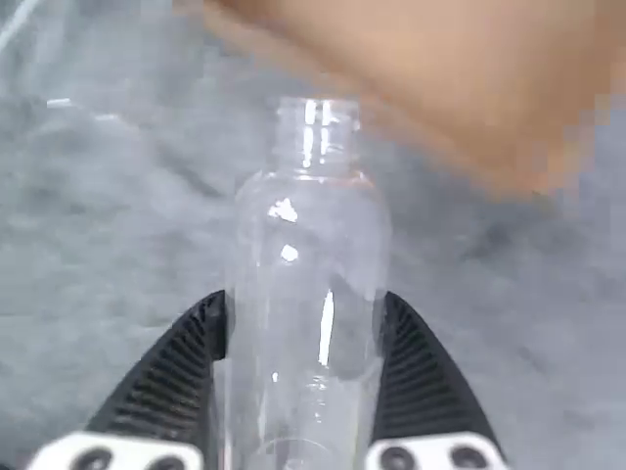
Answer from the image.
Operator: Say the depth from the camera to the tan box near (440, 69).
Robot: 20.3 cm
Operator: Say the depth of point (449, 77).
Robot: 20.4 cm
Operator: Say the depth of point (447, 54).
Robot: 20.2 cm
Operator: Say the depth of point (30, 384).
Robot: 21.6 cm
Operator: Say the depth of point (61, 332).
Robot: 21.2 cm
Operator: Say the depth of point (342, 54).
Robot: 20.0 cm
